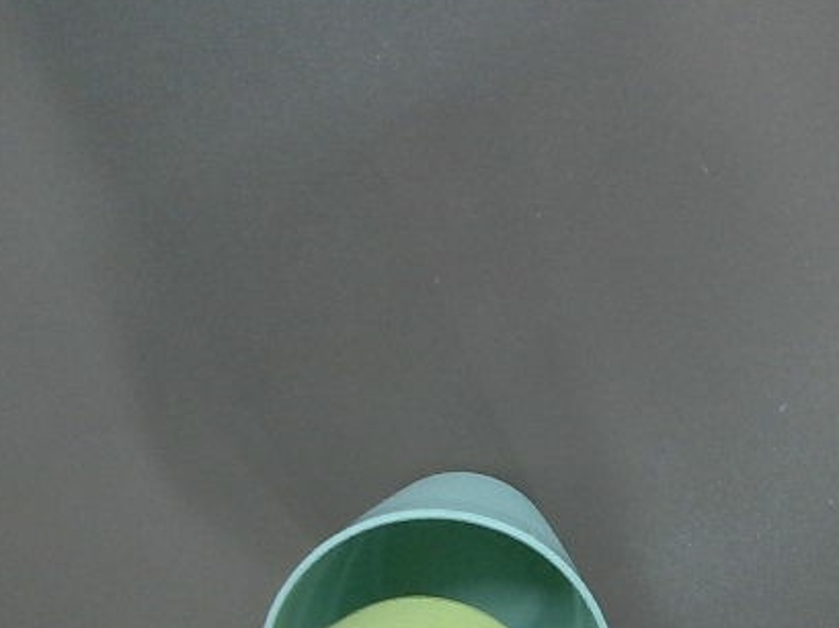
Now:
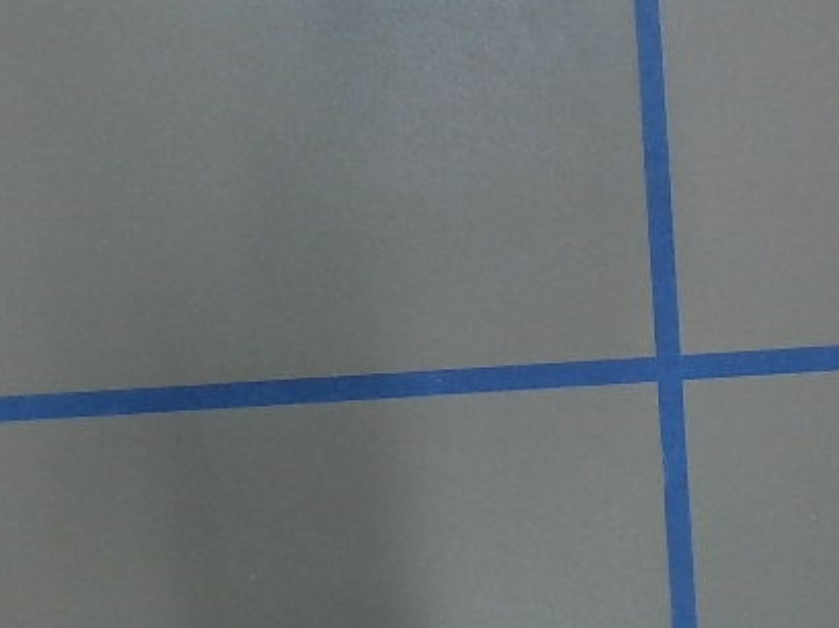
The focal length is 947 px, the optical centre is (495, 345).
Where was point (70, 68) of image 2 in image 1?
out of view
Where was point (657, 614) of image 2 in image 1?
out of view
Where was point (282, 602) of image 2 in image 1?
[428, 75]
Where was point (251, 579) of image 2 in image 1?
[377, 62]
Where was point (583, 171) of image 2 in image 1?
out of view
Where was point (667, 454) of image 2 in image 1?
out of view
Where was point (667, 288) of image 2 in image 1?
out of view
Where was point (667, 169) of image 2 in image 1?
out of view
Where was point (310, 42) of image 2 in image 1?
out of view
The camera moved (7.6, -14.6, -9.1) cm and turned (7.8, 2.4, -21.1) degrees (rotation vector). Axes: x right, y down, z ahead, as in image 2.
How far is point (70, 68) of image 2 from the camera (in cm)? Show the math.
In image 1: out of view, so can't triangulate
Depth ≈ 38.1 cm
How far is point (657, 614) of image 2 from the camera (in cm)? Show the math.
In image 1: out of view, so can't triangulate
Depth ≈ 37.3 cm
